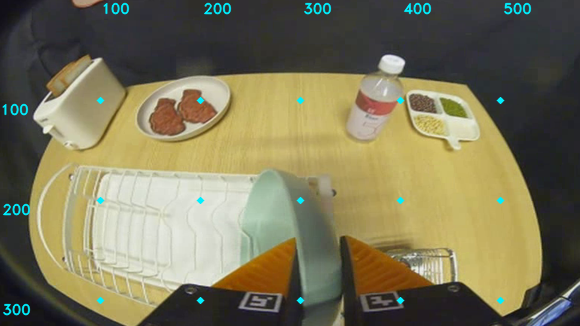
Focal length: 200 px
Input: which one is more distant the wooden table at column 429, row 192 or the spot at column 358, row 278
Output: The wooden table at column 429, row 192.
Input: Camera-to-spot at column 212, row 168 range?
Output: Roughly 32.1cm.
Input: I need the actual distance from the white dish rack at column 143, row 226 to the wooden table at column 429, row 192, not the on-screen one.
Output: Roughly 50.0cm.
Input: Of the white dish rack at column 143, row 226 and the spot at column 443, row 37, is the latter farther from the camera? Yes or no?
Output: Yes.
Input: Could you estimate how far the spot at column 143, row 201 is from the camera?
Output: Roughly 27.6cm.
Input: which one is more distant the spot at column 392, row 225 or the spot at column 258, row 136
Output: The spot at column 258, row 136.
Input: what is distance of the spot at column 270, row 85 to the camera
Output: Roughly 41.7cm.
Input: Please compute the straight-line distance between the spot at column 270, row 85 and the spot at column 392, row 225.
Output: Roughly 36.8cm.
